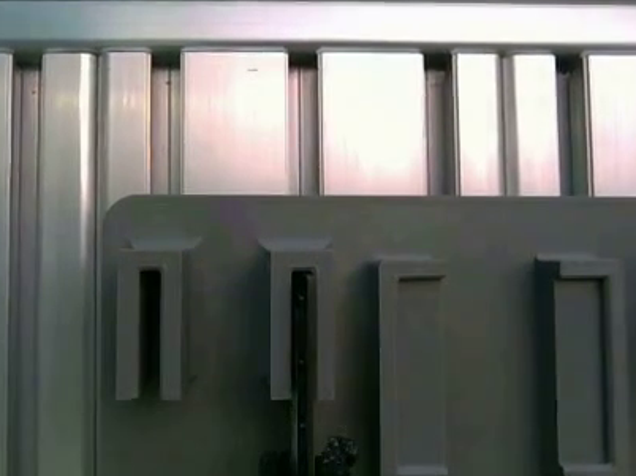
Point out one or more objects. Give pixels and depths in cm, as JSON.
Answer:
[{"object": "grey tray", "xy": [480, 230], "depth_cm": 17.9}, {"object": "ram", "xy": [301, 358], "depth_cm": 15.2}]

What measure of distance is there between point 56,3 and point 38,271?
76 millimetres

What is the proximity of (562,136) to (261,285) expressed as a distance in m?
0.100

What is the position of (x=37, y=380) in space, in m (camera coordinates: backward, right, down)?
(-0.168, -0.077, 0.039)

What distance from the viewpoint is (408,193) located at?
0.182 meters

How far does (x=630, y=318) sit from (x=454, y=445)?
6.1cm

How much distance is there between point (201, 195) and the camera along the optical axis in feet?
0.556

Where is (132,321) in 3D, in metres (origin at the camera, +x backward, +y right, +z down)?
(-0.145, -0.044, 0.020)

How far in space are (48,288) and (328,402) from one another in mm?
83

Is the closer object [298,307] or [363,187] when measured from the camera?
[298,307]

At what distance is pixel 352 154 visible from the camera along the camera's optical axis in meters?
0.180

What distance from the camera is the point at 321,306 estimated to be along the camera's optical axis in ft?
0.495

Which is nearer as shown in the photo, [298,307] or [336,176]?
[298,307]

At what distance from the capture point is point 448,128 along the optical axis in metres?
0.186

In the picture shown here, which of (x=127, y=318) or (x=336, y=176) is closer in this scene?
(x=127, y=318)

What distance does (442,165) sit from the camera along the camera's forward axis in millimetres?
186

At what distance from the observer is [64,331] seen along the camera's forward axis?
16.9cm

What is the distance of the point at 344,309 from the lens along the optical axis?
0.569ft
